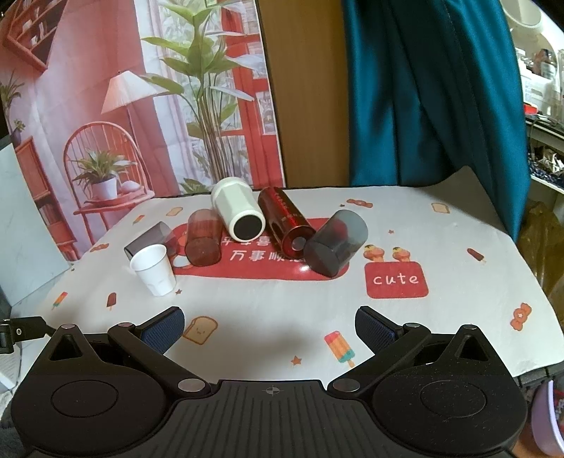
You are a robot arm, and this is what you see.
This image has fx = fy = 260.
Distance (the brown translucent cup near (x=204, y=228), the small white cup near (x=159, y=267)) (cm) ... 11.1
the brown translucent cup near (x=204, y=228) real width (cm) ... 6.0
